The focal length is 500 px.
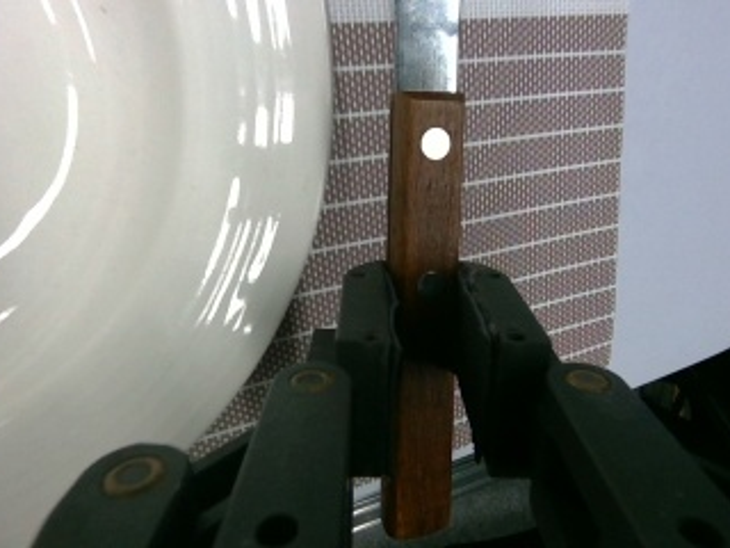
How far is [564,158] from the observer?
0.175 metres

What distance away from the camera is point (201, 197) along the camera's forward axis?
0.346ft

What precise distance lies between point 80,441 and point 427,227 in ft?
0.275

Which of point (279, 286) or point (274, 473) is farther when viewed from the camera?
point (279, 286)

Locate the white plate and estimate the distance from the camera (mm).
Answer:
(106, 254), 109 mm

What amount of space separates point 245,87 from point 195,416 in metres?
0.070

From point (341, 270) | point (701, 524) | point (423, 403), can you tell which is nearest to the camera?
point (701, 524)

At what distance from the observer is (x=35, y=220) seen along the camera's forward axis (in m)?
0.110

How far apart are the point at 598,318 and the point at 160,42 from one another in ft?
0.591

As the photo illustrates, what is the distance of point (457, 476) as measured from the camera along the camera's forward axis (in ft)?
0.620

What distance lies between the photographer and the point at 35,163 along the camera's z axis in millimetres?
109

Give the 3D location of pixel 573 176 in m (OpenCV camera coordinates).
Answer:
(0.076, -0.035, 0.178)

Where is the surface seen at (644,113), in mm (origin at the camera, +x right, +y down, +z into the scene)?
(106, -61, 184)

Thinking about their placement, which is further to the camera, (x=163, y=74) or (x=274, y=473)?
(x=163, y=74)

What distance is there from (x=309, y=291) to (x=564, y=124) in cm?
10.7

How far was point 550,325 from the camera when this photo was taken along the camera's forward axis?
0.621 ft

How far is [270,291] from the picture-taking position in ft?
0.358

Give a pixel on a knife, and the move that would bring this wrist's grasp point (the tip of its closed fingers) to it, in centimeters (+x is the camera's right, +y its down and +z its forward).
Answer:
(423, 229), offset (-0.2, -1.6, -2.6)

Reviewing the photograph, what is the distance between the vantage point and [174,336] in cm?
10.6

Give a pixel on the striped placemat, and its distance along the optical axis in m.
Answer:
(546,172), 0.173 m
